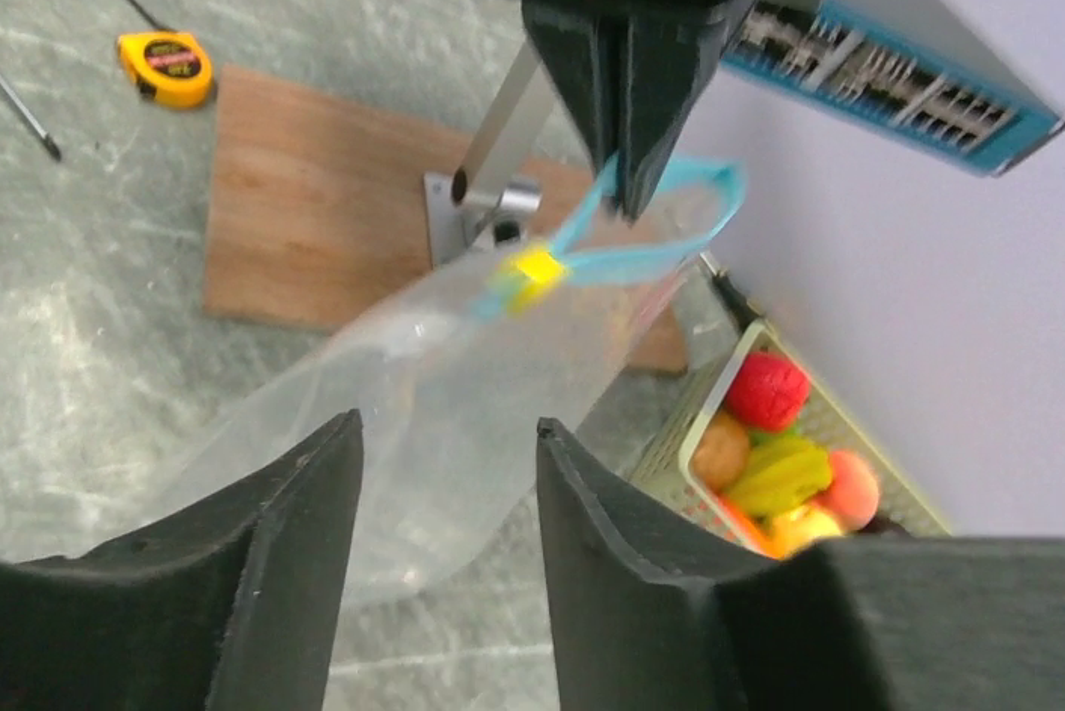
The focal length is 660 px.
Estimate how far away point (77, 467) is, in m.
0.360
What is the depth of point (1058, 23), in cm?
49.4
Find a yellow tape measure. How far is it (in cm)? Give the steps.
Location: (166, 65)
Edge pixels: (124, 70), (211, 70)
Size in pixels = 211 - 124 = 87 px
Physical size ~ 6.0 cm
Depth = focal length * physical size / size in pixels = 660 * 6.0 / 87 = 45.5 cm
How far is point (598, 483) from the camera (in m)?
0.100
